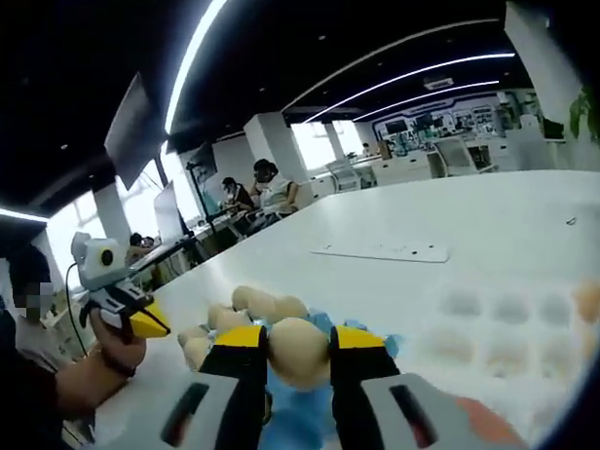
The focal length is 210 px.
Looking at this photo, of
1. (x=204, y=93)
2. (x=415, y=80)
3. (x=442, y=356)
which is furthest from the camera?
(x=415, y=80)

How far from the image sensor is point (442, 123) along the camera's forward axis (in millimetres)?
4132

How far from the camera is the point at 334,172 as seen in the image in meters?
3.008

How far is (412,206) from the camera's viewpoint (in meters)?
0.493

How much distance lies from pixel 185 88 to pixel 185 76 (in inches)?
22.96

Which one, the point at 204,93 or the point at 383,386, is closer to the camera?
the point at 383,386

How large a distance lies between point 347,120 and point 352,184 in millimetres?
3670

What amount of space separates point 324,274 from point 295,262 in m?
0.106

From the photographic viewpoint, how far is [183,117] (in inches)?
114.38

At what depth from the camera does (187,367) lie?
7.83 inches

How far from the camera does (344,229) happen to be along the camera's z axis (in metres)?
0.522

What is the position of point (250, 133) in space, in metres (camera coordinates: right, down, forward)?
(-1.144, -2.140, 4.384)

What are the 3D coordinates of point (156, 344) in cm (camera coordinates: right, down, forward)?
(-26.9, 22.0, 26.5)

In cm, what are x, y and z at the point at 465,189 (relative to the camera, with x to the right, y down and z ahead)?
(48.4, -11.0, 45.3)

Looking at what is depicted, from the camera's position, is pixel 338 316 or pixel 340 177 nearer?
pixel 338 316

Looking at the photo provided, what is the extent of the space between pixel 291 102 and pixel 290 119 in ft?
2.922

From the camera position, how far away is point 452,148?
1390mm

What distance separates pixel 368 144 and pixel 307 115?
76.32 inches

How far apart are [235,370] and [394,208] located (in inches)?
22.08

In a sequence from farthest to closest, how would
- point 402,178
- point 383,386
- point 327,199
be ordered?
point 402,178, point 327,199, point 383,386

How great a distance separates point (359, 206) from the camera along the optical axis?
0.683 metres

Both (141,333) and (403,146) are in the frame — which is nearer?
(141,333)

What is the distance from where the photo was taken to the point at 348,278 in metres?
0.305
